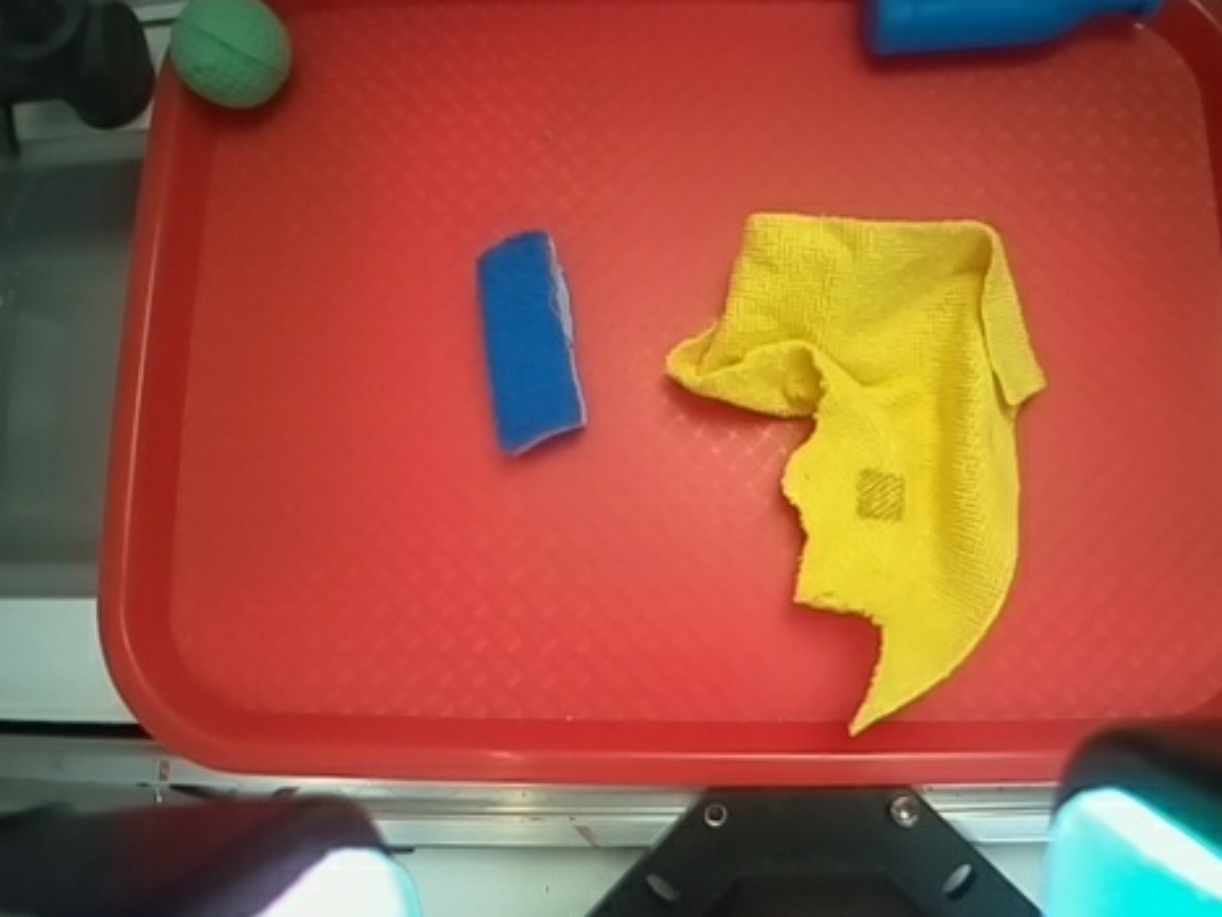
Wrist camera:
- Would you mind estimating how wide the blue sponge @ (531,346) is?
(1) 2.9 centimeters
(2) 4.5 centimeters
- 1
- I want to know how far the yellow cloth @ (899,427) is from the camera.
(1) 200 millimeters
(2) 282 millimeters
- 2
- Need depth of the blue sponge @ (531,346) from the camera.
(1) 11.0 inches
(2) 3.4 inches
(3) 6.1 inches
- 1
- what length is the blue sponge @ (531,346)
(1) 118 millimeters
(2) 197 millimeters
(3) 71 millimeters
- 3
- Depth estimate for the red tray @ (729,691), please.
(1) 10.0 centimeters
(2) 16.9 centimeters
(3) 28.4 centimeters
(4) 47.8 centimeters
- 3
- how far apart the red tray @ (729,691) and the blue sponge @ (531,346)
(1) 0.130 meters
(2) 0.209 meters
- 1
